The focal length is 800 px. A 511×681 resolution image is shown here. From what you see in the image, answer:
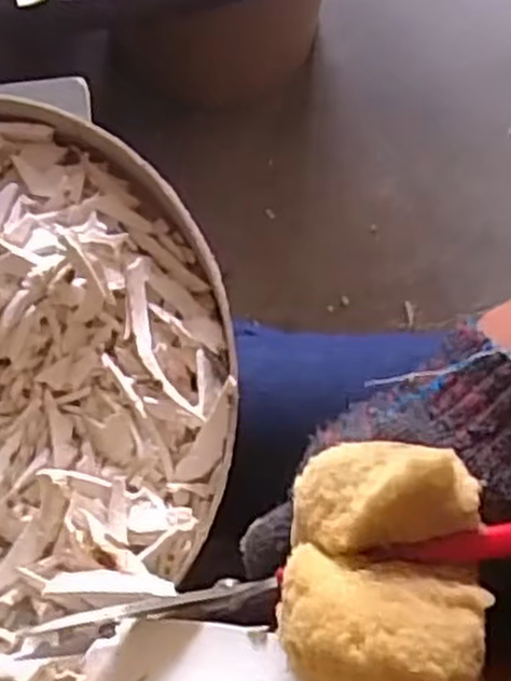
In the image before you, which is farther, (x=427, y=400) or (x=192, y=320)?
(x=192, y=320)

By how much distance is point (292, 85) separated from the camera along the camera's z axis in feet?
3.46

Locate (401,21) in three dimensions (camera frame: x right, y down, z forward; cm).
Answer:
(20.5, -45.1, 110.4)

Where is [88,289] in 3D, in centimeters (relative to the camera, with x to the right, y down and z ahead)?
(-8.2, -2.6, 38.8)

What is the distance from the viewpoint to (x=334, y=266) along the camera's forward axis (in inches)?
39.35

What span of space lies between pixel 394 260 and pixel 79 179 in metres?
0.65

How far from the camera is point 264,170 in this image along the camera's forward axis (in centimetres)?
102.8

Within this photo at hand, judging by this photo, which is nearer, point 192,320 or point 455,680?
point 455,680

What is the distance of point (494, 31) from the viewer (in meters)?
1.13

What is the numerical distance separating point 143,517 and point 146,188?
0.541 feet

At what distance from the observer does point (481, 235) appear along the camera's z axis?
3.296ft

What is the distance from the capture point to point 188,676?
0.951 ft

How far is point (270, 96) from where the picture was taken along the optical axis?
41.38 inches

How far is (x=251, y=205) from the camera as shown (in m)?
1.01

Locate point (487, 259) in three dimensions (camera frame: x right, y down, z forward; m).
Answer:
(0.274, -0.102, 0.991)

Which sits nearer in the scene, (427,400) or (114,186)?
(427,400)

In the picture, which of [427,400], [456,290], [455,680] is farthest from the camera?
[456,290]

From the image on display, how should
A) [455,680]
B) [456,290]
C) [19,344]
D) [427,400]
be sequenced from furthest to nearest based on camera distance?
[456,290]
[19,344]
[427,400]
[455,680]

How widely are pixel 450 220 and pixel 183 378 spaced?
2.315ft

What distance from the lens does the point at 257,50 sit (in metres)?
1.03

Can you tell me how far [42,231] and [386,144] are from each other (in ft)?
2.49

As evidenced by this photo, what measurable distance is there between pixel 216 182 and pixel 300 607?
0.81 metres

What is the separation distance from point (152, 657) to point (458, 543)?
0.365ft
